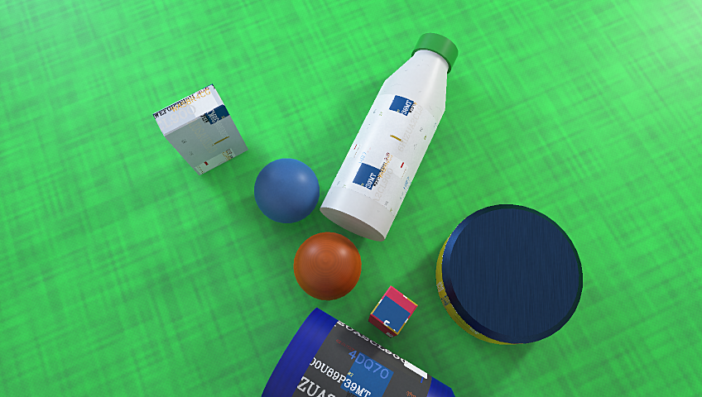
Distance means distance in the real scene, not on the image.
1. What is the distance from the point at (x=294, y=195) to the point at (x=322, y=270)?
51mm
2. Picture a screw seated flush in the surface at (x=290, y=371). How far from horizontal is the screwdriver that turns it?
79 deg
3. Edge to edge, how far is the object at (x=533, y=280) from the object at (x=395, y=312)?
23mm
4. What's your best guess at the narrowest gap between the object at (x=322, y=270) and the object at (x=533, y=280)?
49mm
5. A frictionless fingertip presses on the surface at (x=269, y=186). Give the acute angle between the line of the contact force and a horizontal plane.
65 deg
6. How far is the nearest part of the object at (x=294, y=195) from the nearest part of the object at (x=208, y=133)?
28mm
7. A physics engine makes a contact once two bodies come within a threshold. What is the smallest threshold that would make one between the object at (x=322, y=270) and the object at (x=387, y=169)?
9mm
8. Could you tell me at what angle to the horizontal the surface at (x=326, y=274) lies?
23 deg
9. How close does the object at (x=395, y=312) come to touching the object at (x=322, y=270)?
19mm
